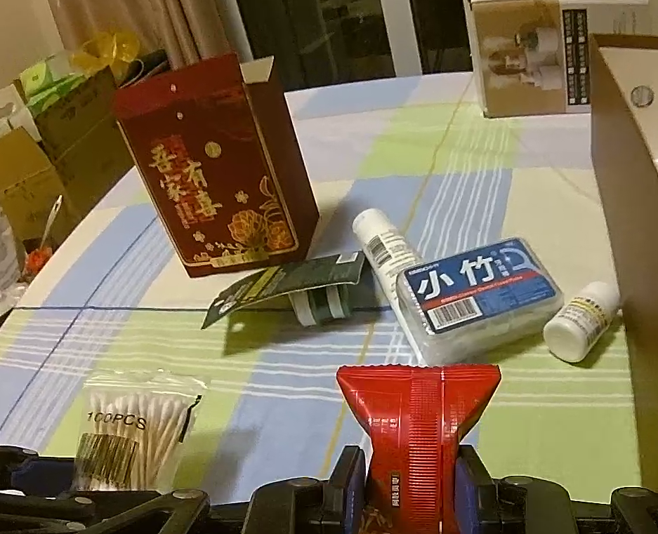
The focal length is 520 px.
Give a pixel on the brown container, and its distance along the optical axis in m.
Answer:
(656, 269), 0.190 m

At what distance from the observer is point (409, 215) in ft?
1.404

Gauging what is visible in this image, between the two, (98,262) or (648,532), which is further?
(98,262)

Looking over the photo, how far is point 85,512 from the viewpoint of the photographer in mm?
162

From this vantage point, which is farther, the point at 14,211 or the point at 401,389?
the point at 14,211

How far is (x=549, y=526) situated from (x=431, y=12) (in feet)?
6.203

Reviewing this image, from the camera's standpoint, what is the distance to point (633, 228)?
24.1cm

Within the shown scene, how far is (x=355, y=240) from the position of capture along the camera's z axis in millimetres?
419

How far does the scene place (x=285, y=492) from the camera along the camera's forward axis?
9.0cm

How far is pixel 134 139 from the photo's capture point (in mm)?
368

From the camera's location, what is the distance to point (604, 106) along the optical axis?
1.050ft

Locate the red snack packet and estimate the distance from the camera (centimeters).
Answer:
(418, 448), 13.0 centimeters

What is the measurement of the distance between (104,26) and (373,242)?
71.75 inches

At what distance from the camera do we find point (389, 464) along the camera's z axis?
0.428ft

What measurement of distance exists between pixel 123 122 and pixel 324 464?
0.908 feet

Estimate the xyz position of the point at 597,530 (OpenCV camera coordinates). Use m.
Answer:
(0.046, 0.045, 0.074)

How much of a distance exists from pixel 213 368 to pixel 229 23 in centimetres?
173.5

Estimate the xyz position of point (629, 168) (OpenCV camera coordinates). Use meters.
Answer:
(0.157, -0.058, 0.246)

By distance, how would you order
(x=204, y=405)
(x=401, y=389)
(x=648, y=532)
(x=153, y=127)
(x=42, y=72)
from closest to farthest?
1. (x=648, y=532)
2. (x=401, y=389)
3. (x=204, y=405)
4. (x=153, y=127)
5. (x=42, y=72)
